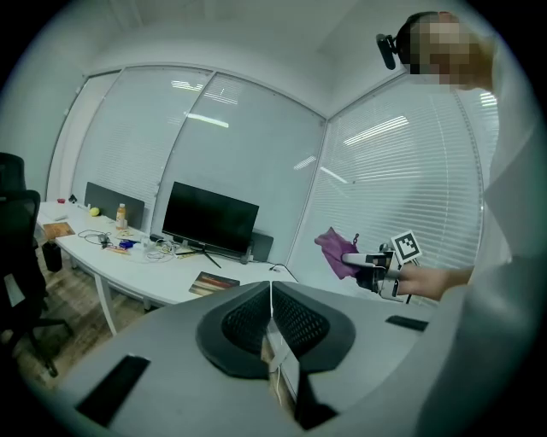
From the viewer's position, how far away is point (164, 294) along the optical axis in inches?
15.23

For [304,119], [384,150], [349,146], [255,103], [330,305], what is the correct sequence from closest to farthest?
[330,305] → [384,150] → [349,146] → [255,103] → [304,119]

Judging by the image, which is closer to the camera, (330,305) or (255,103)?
(330,305)

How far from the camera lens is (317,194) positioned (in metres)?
1.112

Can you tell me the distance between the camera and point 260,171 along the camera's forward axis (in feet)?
3.456

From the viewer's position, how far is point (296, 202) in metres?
1.181

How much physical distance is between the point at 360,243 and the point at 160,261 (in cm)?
112.1

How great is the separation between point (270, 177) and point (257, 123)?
52.4 centimetres

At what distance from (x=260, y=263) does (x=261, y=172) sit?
77.8cm

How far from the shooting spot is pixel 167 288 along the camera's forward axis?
42.4 centimetres

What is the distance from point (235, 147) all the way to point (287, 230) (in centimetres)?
86.3

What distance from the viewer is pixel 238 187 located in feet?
3.318

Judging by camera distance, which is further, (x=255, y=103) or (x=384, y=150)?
(x=255, y=103)

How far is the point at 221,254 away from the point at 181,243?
1.086ft

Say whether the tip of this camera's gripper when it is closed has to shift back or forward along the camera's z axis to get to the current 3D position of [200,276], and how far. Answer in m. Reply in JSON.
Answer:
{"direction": "forward", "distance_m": 0.499}

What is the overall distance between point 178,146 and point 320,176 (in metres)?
1.258

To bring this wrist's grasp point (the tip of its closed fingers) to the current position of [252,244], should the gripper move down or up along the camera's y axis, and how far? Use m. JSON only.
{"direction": "down", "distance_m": 0.150}

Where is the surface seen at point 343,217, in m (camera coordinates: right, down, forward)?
(0.466, -0.008, 0.787)

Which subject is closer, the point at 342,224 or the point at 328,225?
the point at 342,224

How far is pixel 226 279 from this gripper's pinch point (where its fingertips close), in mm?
698

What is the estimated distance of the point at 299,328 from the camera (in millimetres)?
68

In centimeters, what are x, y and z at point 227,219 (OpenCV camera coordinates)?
(-29.8, 0.9, 83.6)

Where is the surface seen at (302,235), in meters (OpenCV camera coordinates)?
(0.280, 0.161, 1.153)

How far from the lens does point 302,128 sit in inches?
44.42

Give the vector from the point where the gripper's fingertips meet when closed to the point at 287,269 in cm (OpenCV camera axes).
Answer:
(12.5, 39.3, 96.8)

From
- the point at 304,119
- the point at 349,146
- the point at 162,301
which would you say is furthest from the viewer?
the point at 304,119

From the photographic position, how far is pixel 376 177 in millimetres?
607
